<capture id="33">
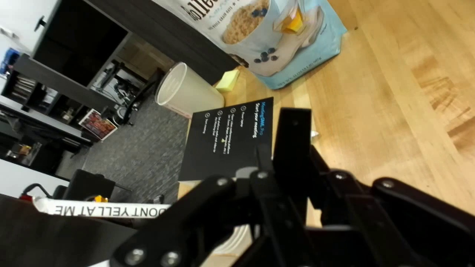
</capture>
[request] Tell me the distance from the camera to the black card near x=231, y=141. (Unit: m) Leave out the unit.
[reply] 0.49
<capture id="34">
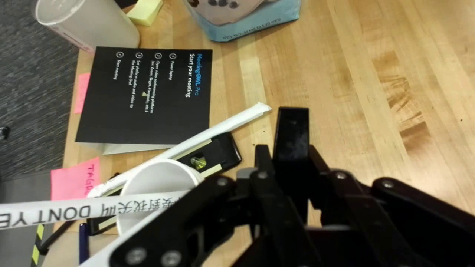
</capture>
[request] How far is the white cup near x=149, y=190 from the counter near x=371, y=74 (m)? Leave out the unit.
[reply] 0.28
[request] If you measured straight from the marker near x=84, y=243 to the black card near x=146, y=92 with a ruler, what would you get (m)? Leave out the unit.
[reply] 0.22
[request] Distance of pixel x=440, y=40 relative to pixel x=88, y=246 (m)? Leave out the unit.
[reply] 0.50
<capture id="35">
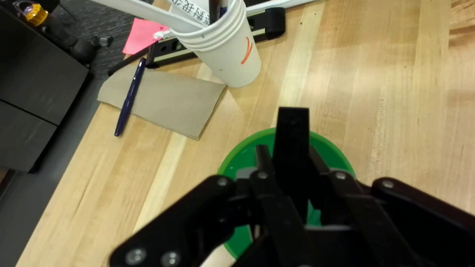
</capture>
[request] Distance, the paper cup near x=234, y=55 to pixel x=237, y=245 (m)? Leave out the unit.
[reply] 0.19
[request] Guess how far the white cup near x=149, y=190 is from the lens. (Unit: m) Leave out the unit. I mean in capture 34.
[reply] 0.26
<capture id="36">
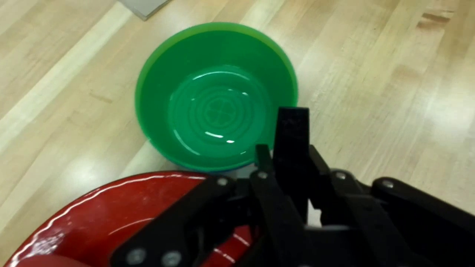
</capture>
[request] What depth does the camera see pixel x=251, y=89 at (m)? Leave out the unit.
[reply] 0.25
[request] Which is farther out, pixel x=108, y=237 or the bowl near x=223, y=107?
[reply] bowl near x=223, y=107
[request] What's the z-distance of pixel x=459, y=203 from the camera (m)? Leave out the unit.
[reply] 0.22
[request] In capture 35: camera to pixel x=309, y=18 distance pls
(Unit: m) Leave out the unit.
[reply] 0.36
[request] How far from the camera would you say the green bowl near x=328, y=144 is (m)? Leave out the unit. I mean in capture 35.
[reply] 0.22
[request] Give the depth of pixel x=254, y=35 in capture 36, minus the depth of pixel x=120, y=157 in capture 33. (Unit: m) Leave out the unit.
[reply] -4.44
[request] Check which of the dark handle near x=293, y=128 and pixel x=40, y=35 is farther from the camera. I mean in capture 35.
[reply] pixel x=40, y=35
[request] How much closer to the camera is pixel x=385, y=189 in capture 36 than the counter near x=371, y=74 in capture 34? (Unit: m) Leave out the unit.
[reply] 0.21
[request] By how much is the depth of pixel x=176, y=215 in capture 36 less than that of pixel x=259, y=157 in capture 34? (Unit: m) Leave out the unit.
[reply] 0.05
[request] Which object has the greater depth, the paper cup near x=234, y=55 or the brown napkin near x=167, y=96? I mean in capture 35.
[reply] brown napkin
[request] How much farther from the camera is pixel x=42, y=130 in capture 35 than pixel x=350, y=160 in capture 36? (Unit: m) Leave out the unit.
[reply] 2.00
